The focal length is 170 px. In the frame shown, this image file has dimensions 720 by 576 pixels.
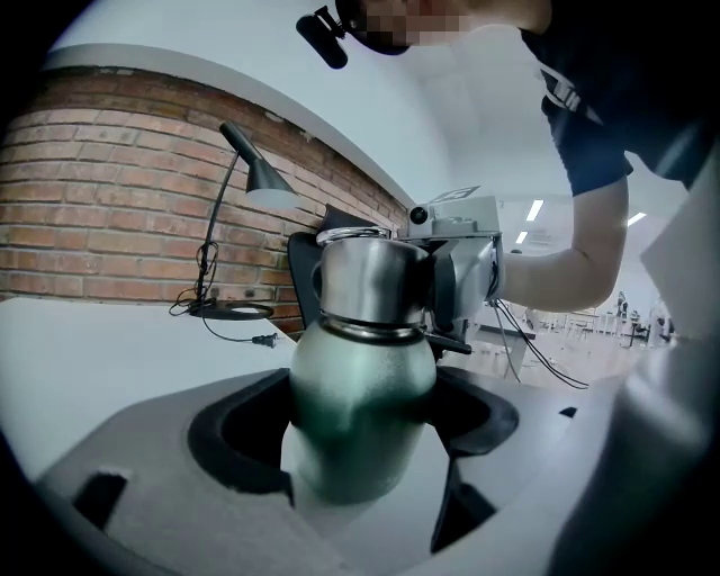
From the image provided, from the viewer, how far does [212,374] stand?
0.147 m

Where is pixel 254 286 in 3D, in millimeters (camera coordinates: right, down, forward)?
(-342, 0, 512)

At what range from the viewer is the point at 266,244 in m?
0.523

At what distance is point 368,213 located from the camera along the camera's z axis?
903 mm

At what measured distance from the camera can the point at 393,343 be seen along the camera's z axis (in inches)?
3.06

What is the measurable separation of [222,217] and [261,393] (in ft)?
1.822

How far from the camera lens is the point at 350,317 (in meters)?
0.078

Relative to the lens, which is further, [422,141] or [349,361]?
[422,141]

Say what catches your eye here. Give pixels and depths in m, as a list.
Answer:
- desk lamp (253, 169): 0.331 m
- green metal bottle (360, 405): 0.066 m
- steel lid (371, 282): 0.074 m

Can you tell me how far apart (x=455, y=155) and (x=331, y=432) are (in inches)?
121.92

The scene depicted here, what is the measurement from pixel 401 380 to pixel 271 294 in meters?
0.586

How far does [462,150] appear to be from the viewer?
187.1 centimetres

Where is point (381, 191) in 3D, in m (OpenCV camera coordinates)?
(0.148, -0.592, 0.976)

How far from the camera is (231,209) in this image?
42.1 cm

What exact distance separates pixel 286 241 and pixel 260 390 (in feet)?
1.951

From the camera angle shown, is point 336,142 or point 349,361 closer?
point 349,361

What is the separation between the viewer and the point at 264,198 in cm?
37.7

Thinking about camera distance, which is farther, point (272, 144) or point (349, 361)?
point (272, 144)
